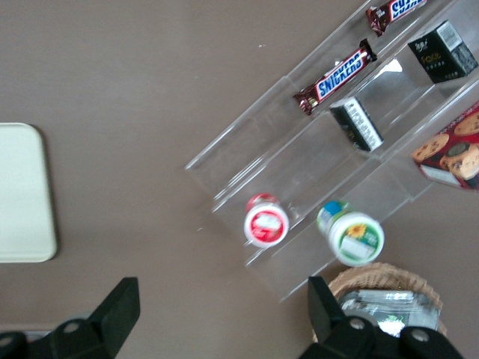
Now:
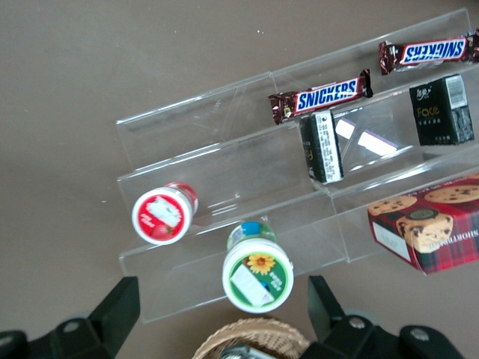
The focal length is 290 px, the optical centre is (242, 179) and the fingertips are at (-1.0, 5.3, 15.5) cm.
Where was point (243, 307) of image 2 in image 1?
[355, 263]
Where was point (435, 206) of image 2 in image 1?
[465, 139]
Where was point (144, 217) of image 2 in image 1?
[256, 230]
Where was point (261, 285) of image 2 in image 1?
[363, 244]
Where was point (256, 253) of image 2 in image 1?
[351, 225]
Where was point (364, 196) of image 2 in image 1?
[405, 148]
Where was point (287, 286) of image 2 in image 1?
[380, 237]
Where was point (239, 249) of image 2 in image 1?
[337, 228]
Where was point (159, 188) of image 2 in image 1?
[257, 207]
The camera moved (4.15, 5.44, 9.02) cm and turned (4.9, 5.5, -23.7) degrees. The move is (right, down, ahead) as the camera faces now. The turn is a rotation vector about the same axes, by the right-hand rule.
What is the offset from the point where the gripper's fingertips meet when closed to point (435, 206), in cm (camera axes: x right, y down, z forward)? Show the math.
Match in image 1: (465, 139)
Lens distortion: small
With the camera's turn undone = (465, 139) rotated by (-4.9, -5.5, 23.7) degrees = (418, 247)
Parallax in y = 247 - 206 = 41 px
Pixels from centre = 247 - 179 = 68 px
Depth = (focal length · move down - pixels from centre · move ahead) / parallax = (290 · 5.44 - 68 · 9.02) / 41 = (1577.6 - 613.36) / 41 = 964.24 / 41 = 23.5 cm
Right of the camera ≈ 15.8 cm
Down from the camera ≈ 2.2 cm
Offset = (right, down, depth) - fingertips = (15.8, 2.2, 23.5) - (-1.0, 5.3, 15.5) = (16.8, -3.1, 8.0) cm
Would closing now pinch that exact spot? no
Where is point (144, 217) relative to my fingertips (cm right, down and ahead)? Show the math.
Match in image 1: (256, 230)
Lens distortion: small
With the camera's turn undone = (256, 230) rotated by (-4.9, -5.5, 23.7) degrees = (202, 251)
Parallax in x = 202 - 144 = 58 px
Pixels from centre = 202 - 242 = -40 px
Depth = (focal length · move right - pixels from centre · move ahead) / parallax = (290 · 4.15 - (-40) · 9.02) / 58 = (1203.5 - (-360.8)) / 58 = 1564.3 / 58 = 27.0 cm
Right of the camera = (x - centre x) · depth / focal length = (144 - 242) · 27.0 / 290 = -9.1 cm
Down from the camera = (y - centre y) · depth / focal length = (217 - 179) · 27.0 / 290 = 3.5 cm
Offset = (right, down, depth) - fingertips = (-9.1, 3.5, 27.0) - (-1.0, 5.3, 15.5) = (-8.1, -1.8, 11.5) cm
Would closing now pinch that exact spot? no
